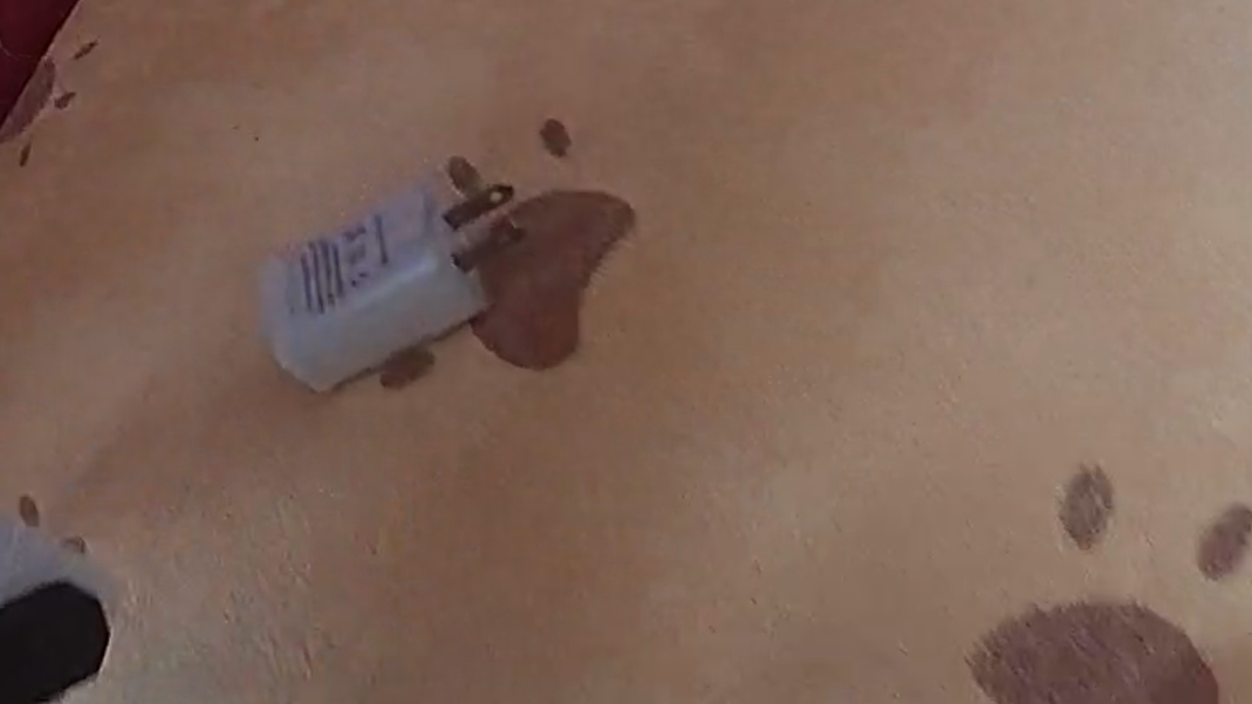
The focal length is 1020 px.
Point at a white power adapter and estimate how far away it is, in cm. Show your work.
Location: (371, 290)
Opposite edges: (268, 340), (503, 222)
Size in the image = √((503 - 268)² + (340 - 222)²) = 263 px
Physical size ≈ 5.6 cm
Distance from the camera = focal length · physical size / size in the image = 1020 · 5.6 / 263 = 21.7 cm
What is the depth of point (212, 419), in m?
0.231
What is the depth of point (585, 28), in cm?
23.6
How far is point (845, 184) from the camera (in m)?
0.196
